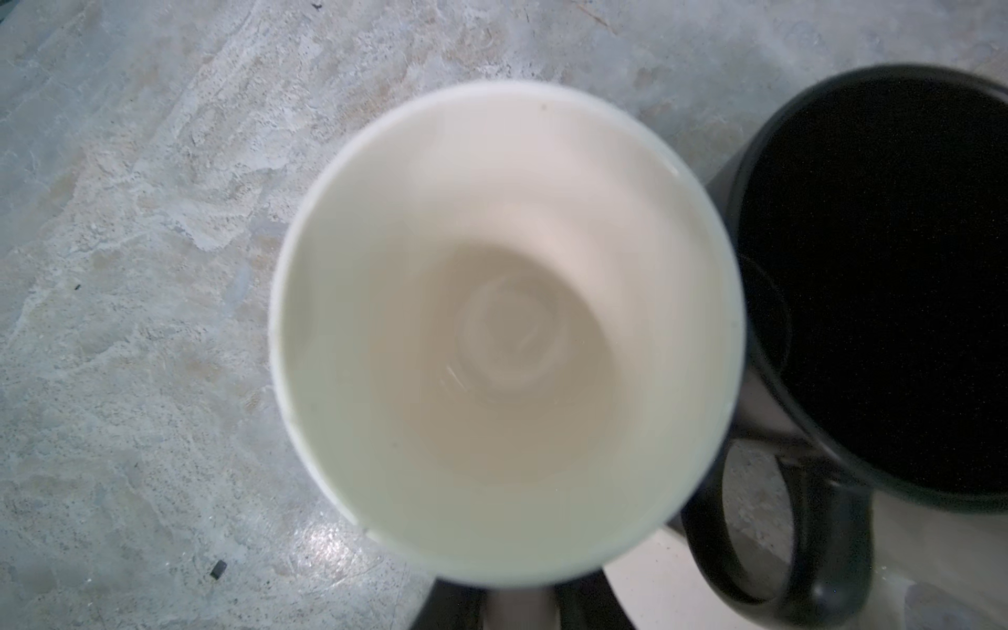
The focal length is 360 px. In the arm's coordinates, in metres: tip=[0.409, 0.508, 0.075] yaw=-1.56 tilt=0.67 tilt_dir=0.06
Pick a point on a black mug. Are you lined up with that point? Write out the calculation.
Black mug: pixel (911, 138)
Spot straight below the gripper: (520, 463)
Offset right in the image ~ 0.093 m
Offset up in the image ~ 0.082 m
Image right, in the arm's axes = (cos(yaw), sin(yaw)) = (cos(-1.56), sin(-1.56)) = (0.011, -1.000)
Image up, in the arm's axes = (-sin(yaw), cos(yaw)) = (1.000, 0.011)
Move = offset right * image right + offset up * image up = 0.093 * (0.011, -1.000) + 0.082 * (1.000, 0.011) = (0.083, -0.092) m
Target = tip + move = (0.409, 0.508) + (0.083, -0.092) = (0.492, 0.416) m
Length of the move = sqrt(0.083**2 + (-0.092)**2) = 0.124 m
Lined up (within 0.02 m)? 0.124 >= 0.02, so no
